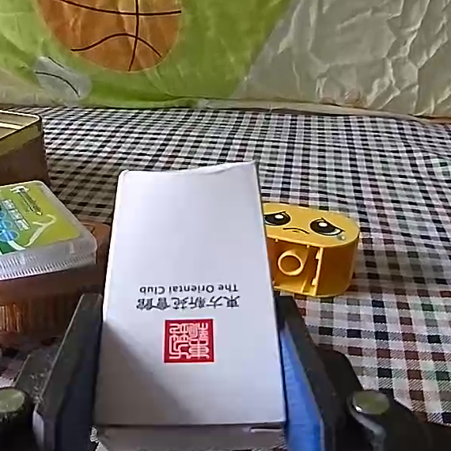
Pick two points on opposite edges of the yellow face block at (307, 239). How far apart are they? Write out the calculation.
Physical size ≈ 4.7 cm
Endpoints: (300, 297), (312, 207)
Apparent size = √((312 - 300)² + (297 - 207)²) = 91 px
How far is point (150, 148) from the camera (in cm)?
42.8
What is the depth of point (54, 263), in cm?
20.1
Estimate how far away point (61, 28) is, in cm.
47.9
